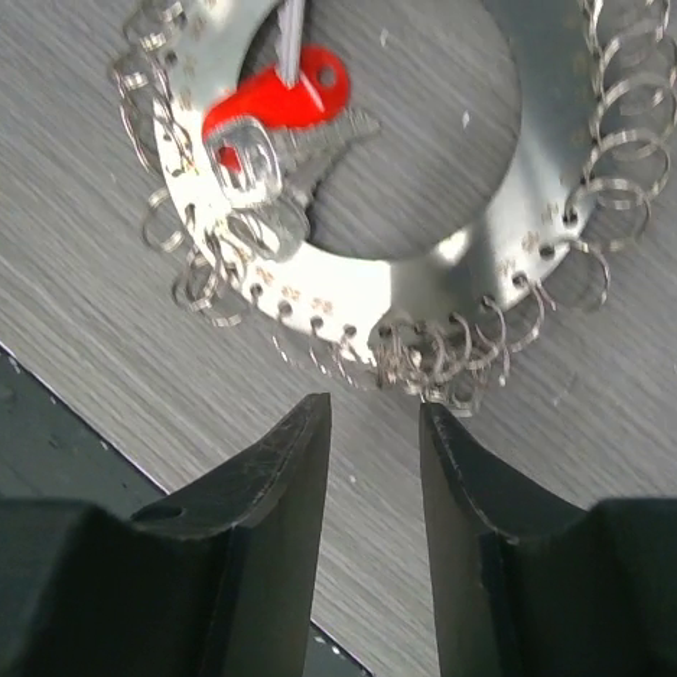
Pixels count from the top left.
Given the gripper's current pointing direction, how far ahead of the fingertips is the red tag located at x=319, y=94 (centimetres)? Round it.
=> 8
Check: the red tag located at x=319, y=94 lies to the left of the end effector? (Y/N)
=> Y.
